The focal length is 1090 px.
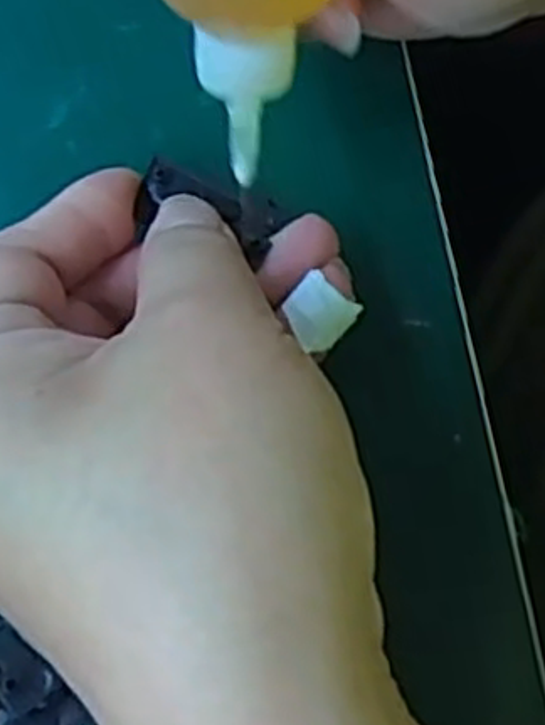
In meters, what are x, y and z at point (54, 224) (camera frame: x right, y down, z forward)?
(-0.046, -0.029, 0.230)

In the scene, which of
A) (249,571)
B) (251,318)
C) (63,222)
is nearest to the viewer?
(249,571)

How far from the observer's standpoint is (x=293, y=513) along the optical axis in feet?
0.572

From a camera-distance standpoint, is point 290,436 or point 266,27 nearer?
point 290,436

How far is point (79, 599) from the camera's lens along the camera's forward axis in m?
0.174

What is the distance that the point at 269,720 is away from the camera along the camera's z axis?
165 millimetres

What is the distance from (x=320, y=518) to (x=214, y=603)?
2.2 centimetres

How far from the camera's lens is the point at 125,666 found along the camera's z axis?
17.2 centimetres

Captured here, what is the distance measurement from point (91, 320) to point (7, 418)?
5.5 centimetres

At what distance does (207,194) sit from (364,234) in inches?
1.55

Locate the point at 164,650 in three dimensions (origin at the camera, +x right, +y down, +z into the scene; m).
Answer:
(-0.016, 0.042, 0.168)

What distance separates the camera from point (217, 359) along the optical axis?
181mm

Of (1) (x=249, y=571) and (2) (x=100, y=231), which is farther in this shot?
(2) (x=100, y=231)

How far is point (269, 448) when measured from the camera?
0.578 feet

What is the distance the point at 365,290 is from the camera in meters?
0.259

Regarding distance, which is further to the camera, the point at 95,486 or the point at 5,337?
the point at 5,337

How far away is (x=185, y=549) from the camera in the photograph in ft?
0.555

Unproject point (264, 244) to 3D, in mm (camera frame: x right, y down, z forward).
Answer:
(-2, -27, 245)

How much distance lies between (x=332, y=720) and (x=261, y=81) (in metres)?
0.117

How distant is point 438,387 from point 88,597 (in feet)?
0.369

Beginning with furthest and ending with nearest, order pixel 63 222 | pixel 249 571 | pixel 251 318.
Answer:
pixel 63 222 > pixel 251 318 > pixel 249 571

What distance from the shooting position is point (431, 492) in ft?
0.828

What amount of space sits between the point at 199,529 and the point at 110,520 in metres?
0.014
